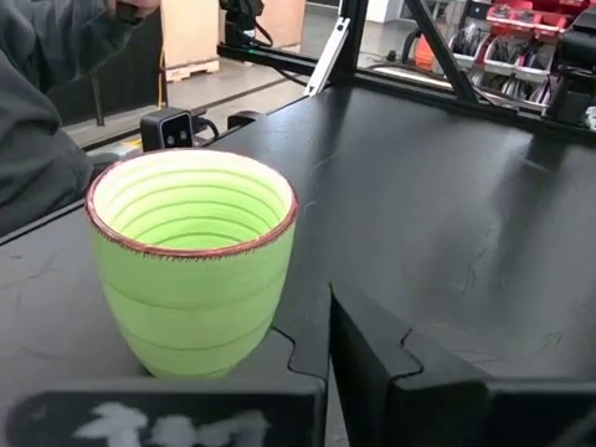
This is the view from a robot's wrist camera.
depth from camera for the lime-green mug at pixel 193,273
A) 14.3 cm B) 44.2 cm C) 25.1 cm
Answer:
A) 14.3 cm
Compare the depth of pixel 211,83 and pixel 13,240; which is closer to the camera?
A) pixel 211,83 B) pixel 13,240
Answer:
B) pixel 13,240
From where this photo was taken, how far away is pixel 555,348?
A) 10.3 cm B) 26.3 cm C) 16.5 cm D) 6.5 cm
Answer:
B) 26.3 cm
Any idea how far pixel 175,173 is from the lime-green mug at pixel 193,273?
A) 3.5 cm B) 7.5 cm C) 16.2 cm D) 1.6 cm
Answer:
B) 7.5 cm
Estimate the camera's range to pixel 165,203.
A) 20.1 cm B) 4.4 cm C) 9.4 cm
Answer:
A) 20.1 cm
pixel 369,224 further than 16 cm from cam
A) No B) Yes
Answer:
B) Yes
